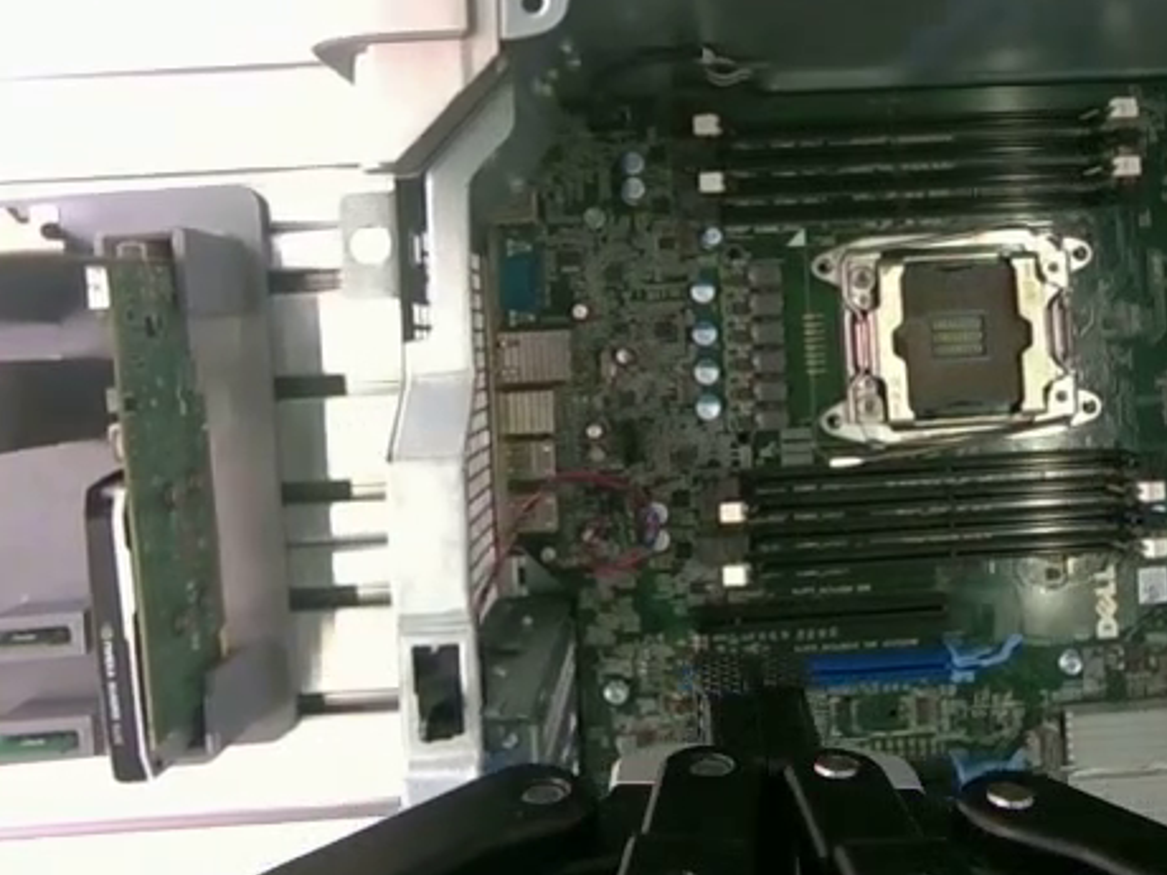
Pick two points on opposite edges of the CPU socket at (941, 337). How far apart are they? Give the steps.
Physical size: about 8.1 cm
Edges: (846, 344), (1068, 329)
Apparent size = sqrt((1068 - 846)^2 + (344 - 329)^2) = 223 px
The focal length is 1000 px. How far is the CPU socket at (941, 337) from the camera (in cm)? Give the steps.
Distance from the camera = focal length * physical size / apparent size = 1000 * 8.1 / 223 = 36.3 cm
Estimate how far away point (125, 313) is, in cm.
29.6
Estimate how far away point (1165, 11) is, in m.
0.274
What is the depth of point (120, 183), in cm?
37.5
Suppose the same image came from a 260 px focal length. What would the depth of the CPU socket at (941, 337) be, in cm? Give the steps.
Distance from the camera = focal length * physical size / apparent size = 260 * 8.1 / 223 = 9.4 cm
